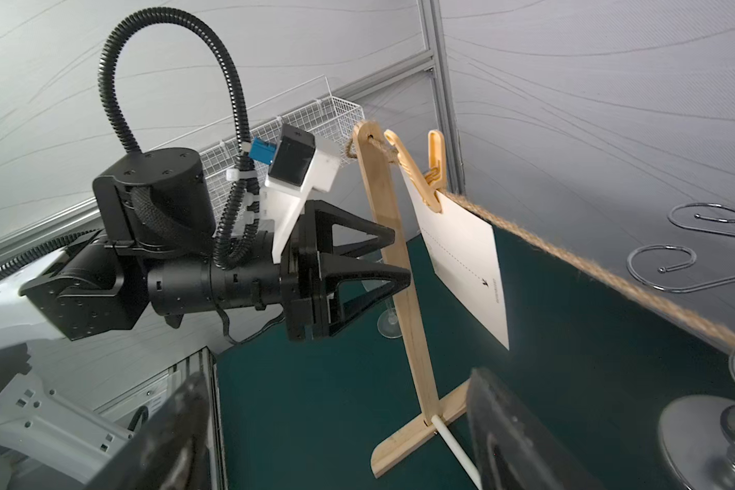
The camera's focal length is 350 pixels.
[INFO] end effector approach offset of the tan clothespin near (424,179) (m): 0.191
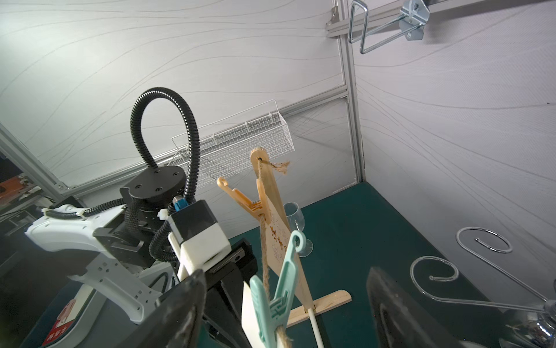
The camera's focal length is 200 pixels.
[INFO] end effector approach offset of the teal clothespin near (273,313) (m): 0.009
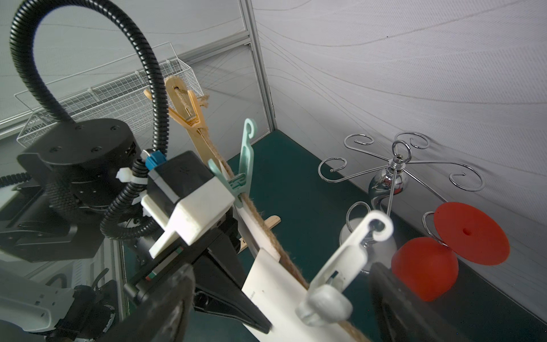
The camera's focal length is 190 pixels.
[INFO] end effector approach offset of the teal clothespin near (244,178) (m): 0.064
